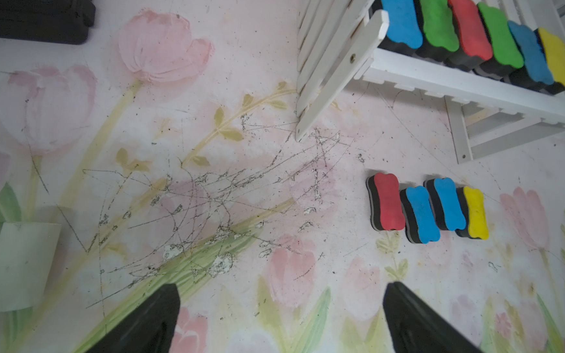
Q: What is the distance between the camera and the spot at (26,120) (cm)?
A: Its depth is about 22.3 cm.
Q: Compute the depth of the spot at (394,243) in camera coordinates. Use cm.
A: 29.8 cm.
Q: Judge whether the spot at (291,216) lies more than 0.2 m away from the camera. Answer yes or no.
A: yes
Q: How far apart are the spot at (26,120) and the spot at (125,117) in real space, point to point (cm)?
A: About 8.9 cm apart.
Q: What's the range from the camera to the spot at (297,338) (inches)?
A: 9.4 in from the camera.
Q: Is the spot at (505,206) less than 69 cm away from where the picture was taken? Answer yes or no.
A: yes
